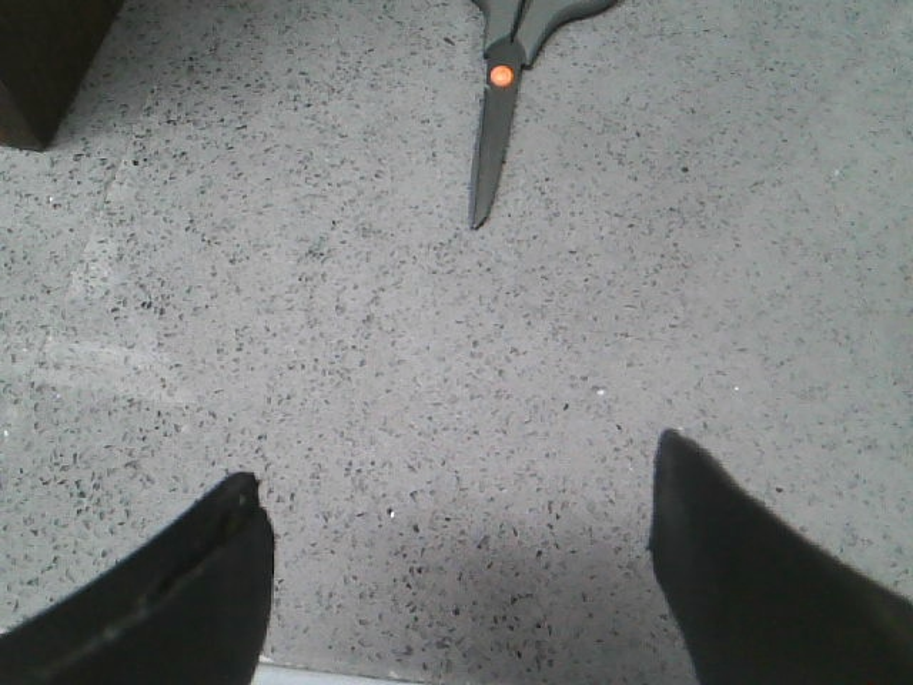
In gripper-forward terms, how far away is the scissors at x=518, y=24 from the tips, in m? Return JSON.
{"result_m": 0.269}

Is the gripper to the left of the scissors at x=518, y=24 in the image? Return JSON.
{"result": true}

